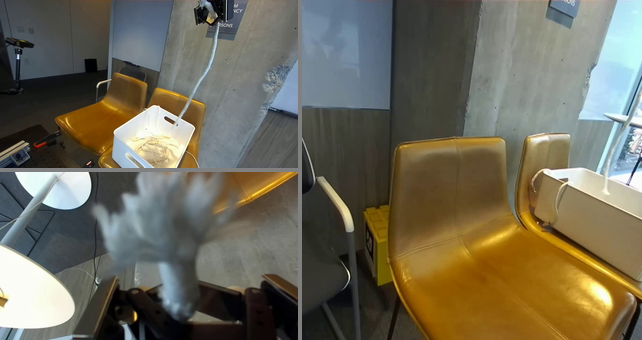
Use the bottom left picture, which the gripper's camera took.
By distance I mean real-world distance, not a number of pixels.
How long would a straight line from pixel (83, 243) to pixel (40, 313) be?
My estimate is 116 cm.
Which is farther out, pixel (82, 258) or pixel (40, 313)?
Pixel (82, 258), I'd say.
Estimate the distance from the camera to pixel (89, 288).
Somewhere near 199 cm.
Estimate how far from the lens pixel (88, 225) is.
It's roughly 185 cm from the lens.
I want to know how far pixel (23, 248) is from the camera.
212 cm.
